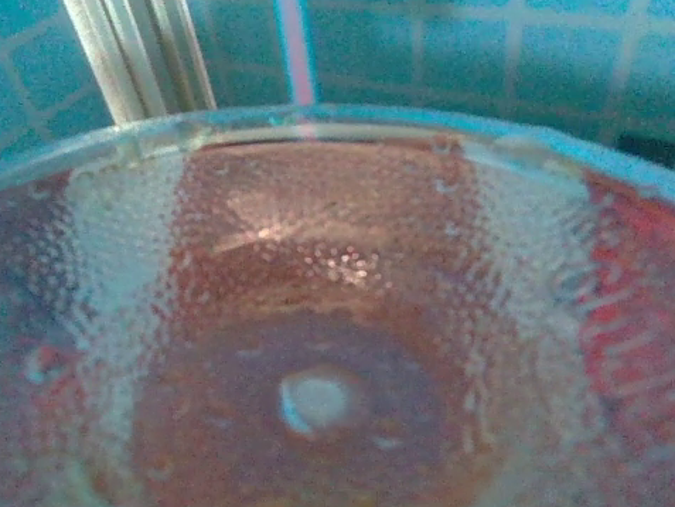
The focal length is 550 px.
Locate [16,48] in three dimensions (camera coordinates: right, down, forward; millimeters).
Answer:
(-141, -90, 231)

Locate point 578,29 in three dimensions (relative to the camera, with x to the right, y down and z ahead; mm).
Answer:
(82, -77, 191)

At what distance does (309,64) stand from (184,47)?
6.9cm

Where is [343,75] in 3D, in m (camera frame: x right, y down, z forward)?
(0.002, -0.081, 0.250)

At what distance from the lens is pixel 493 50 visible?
21.0 centimetres

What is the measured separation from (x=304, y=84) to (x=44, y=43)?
0.121 m

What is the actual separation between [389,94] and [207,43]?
10.1cm

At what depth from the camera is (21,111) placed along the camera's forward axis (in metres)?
0.241

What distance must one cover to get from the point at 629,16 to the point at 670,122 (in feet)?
0.135

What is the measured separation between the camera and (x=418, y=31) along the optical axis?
219mm

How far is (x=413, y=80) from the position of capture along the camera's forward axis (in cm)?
23.4

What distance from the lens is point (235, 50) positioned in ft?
0.883

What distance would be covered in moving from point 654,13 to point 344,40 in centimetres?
11.5

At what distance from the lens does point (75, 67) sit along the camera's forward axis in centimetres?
25.7

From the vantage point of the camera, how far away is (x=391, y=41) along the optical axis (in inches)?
8.97

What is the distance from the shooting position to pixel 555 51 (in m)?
0.200

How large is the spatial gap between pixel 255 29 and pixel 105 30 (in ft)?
0.234

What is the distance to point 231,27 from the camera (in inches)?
10.29
